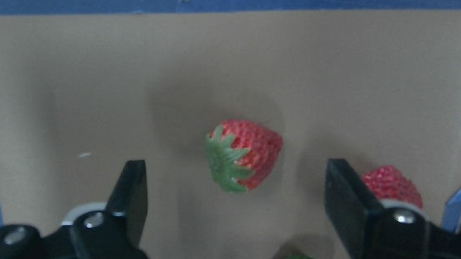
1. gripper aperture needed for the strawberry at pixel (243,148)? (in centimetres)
3.1 cm
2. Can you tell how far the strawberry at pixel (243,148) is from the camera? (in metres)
0.161 m
